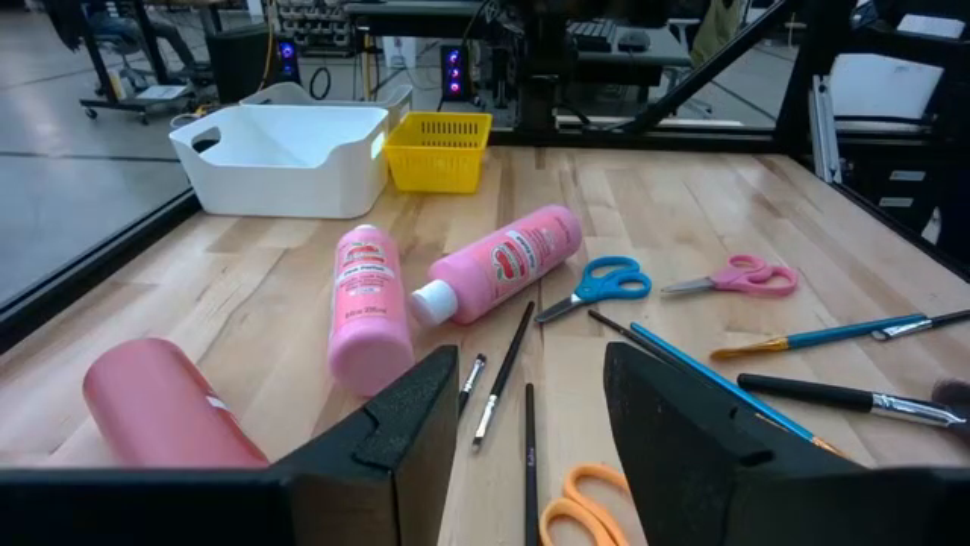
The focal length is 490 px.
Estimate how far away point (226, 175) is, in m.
0.484
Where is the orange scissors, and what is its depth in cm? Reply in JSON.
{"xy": [573, 507], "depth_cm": 23.3}
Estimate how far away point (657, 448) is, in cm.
8.0
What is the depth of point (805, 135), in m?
0.681
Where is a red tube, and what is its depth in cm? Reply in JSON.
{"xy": [162, 417], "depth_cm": 21.3}
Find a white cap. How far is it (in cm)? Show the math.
Position in the image: (432, 298)
Edges: (424, 287), (444, 321)
Span in the image = sqrt((444 - 424)^2 + (321 - 287)^2) = 39 px
Actual span ≈ 2.7 cm
Distance from the camera = focal length * actual span / span in the image = 490 * 2.7 / 39 = 33.9 cm
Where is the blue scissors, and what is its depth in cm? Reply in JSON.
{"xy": [600, 287], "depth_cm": 39.3}
